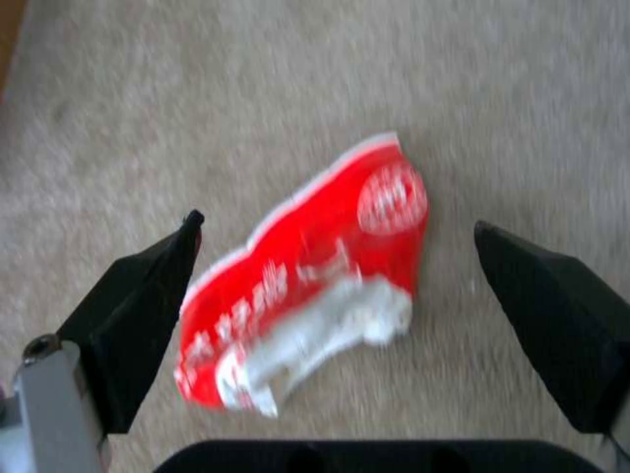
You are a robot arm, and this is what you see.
Operator: How much distance lies between the spot at pixel [422, 195] and the red-and-white packet at [308, 295], point to point? I need it in cm. Answer in JSON.
Robot: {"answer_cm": 6.8}
Operator: Checking: how far is the red-and-white packet at [308, 295] from my camera right now? I need it in cm. Answer in JSON.
Robot: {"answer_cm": 16.1}
Operator: Judging by depth only, is the spot at pixel [399, 79] nearer to the viewer than the spot at pixel [402, 172]? Answer in JSON.
Robot: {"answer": false}
Operator: Okay, the spot at pixel [73, 199] versus the spot at pixel [422, 195]: which one's closer to the camera? Answer in JSON.
Robot: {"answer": "spot at pixel [422, 195]"}
